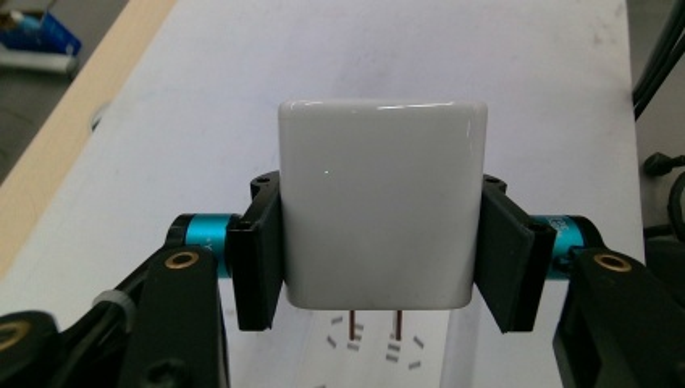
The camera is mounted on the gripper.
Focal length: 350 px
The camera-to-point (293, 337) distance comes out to 0.255 m.
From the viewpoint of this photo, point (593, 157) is 0.292 m away.
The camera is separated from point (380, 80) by 0.349 m.
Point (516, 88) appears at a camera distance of 0.329 m.
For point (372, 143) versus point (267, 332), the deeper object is point (267, 332).
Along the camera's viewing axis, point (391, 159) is 0.087 m out.
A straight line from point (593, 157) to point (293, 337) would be 0.283 m long.
